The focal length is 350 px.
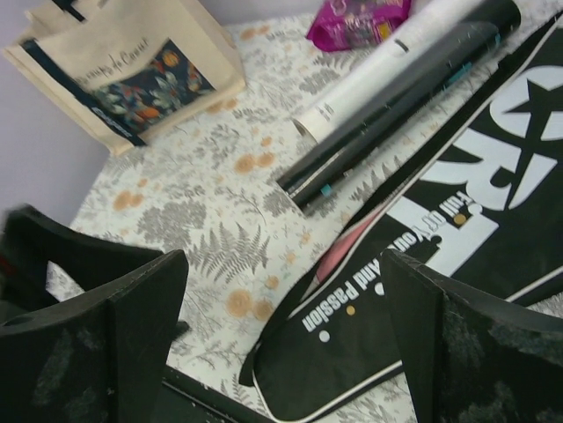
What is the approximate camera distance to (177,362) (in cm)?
48.6

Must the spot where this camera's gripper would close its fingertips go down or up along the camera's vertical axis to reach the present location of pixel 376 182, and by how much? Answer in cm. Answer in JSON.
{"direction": "up", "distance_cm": 6.5}

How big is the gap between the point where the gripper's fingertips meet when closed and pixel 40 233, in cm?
22.4

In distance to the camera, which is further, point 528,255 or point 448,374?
point 528,255

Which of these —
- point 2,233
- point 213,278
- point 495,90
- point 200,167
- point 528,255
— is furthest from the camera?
point 200,167

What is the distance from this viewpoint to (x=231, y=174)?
1.962 feet

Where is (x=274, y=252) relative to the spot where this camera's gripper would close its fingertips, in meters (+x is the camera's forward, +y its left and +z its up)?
(0.350, 0.014, -0.034)

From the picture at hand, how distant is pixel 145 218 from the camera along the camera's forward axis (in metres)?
0.639

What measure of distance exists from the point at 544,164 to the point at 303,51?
47.0 cm

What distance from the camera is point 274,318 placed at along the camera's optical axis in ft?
1.293

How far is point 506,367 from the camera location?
2.58 inches

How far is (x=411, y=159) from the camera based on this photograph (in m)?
0.470

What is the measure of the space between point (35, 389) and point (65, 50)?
0.621 m

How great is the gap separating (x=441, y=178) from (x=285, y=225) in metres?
0.221

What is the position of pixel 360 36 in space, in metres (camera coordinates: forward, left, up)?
(0.572, -0.126, 0.299)

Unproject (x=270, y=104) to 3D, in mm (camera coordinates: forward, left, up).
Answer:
(635, 27, 204)

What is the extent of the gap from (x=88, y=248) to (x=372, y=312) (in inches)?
10.72

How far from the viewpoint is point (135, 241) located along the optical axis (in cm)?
62.3

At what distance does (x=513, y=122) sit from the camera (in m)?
0.385

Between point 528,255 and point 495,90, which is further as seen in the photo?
point 495,90

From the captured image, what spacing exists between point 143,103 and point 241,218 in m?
0.305

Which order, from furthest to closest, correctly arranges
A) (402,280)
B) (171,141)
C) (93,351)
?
(171,141) → (402,280) → (93,351)

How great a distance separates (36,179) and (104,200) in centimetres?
14.0

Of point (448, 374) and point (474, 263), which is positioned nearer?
point (448, 374)

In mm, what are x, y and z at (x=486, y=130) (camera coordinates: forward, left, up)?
(396, -234, 98)

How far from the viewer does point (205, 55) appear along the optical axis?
0.612 m

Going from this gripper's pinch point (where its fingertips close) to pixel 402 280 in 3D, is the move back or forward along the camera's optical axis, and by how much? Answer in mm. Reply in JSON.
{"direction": "back", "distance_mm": 25}
